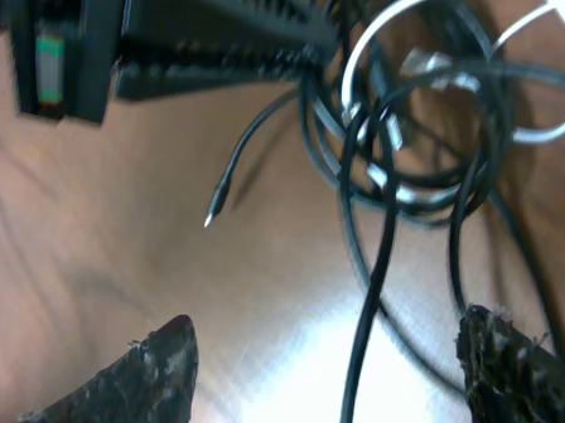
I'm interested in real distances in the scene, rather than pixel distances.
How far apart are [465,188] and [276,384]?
0.153m

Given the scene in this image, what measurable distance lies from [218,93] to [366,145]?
15.5 cm

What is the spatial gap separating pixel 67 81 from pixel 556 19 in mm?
211

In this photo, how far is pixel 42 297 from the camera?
1.187 feet

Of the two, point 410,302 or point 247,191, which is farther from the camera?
point 247,191

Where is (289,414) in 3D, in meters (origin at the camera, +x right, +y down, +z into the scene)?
(0.005, 0.115, 0.233)

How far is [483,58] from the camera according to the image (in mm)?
193

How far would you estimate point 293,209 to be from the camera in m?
0.246

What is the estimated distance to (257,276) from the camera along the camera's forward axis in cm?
25.4

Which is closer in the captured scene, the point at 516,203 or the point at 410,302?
the point at 516,203

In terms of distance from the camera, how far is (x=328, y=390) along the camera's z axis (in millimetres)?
223

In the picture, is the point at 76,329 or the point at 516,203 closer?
the point at 516,203

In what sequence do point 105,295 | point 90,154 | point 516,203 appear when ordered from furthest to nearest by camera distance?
point 90,154 → point 105,295 → point 516,203

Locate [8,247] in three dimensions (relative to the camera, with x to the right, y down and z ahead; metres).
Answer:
(-0.251, 0.033, 0.397)

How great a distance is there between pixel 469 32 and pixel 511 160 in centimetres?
6.8

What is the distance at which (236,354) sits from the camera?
25.6cm

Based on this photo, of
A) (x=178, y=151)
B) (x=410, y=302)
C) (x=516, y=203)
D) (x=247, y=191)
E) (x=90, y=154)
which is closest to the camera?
(x=516, y=203)

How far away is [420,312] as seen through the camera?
20.2 centimetres

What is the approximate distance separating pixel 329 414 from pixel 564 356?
120mm

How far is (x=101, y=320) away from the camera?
32.1 centimetres

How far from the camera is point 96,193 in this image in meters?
0.342

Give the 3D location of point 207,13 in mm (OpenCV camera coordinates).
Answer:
(-22, -58, 120)
